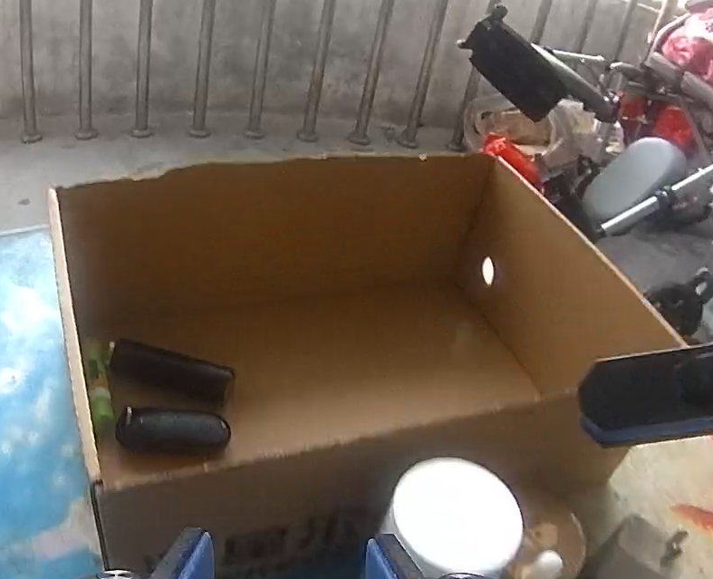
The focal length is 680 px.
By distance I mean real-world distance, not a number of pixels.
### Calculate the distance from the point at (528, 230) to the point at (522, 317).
5.9 centimetres.

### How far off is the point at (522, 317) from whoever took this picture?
45.3 centimetres.

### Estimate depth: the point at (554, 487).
35.5 centimetres.

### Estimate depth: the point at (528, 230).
43.9 centimetres.

